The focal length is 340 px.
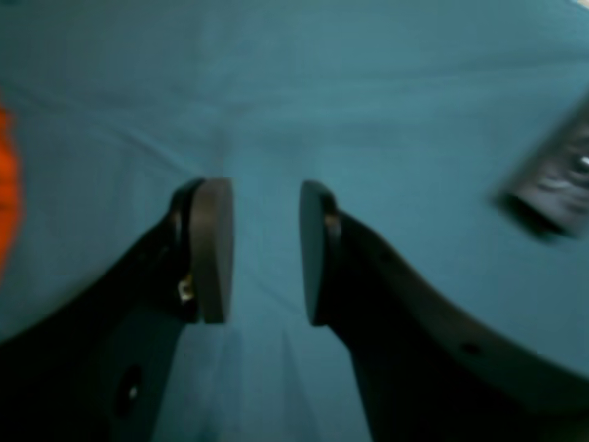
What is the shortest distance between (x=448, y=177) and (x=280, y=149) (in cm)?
10.4

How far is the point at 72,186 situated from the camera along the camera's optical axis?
20.9cm

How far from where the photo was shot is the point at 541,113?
0.220m

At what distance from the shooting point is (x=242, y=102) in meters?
0.218

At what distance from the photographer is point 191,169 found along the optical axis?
212 mm

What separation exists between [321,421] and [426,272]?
0.105 m

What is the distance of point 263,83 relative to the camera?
22.1 cm

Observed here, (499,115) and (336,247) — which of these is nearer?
(336,247)

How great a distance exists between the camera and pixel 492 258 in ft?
0.681

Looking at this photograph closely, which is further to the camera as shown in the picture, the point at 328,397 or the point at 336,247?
the point at 328,397

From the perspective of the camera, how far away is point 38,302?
196 mm

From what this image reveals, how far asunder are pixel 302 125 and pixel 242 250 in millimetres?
88

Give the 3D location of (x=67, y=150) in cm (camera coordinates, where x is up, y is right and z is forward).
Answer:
(4.8, -15.3, 21.3)

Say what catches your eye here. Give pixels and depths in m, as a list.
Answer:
- grey remote [576, 172]: 0.204 m

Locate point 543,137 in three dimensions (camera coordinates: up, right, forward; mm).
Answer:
(51, 150, 218)

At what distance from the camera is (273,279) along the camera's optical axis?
20.3cm

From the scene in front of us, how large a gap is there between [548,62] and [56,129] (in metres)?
0.324
